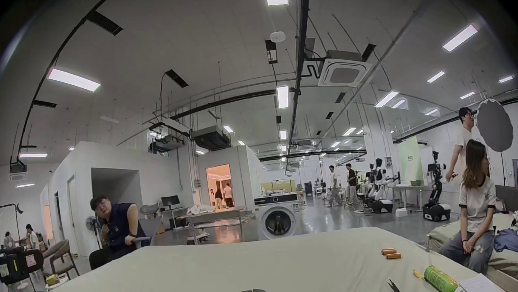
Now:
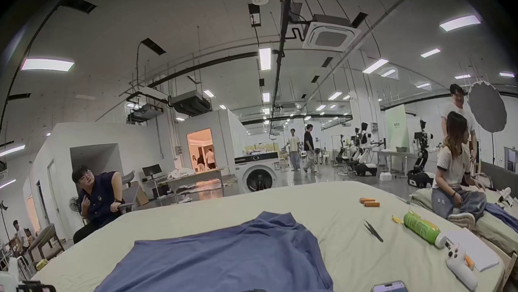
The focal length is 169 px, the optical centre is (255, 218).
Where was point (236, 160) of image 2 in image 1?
[255, 201]
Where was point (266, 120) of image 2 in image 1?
[283, 157]
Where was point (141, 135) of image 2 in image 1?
[162, 165]
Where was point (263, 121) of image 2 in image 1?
[279, 158]
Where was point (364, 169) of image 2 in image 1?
[380, 206]
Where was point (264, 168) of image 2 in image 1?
[283, 210]
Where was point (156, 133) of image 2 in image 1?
[176, 165]
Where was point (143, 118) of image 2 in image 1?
[165, 148]
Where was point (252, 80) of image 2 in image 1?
[270, 117]
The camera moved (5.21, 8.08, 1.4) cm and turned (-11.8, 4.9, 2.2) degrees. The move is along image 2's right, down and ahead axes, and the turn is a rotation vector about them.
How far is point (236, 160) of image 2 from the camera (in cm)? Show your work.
Match in image 1: (255, 201)
Lens distortion: small
With the camera's turn undone = (255, 201) rotated by (11.8, -4.9, -2.2) degrees = (239, 165)
Disparity in y = 165 - 160 = 5 px, too small to triangulate
Depth by eye ~ 214.5 cm
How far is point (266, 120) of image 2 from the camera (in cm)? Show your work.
Match in image 1: (283, 157)
Lens distortion: too large to triangulate
Depth by eye ~ 760.2 cm
